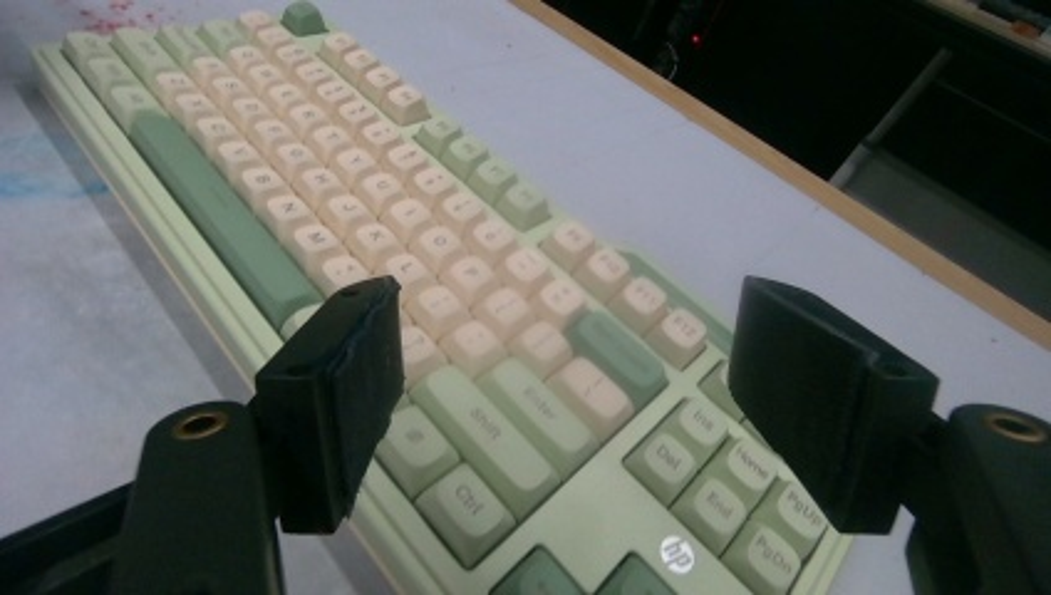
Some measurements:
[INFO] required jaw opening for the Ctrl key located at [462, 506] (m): 0.022
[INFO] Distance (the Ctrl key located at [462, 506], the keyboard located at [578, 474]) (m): 0.038
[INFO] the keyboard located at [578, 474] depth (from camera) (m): 0.162
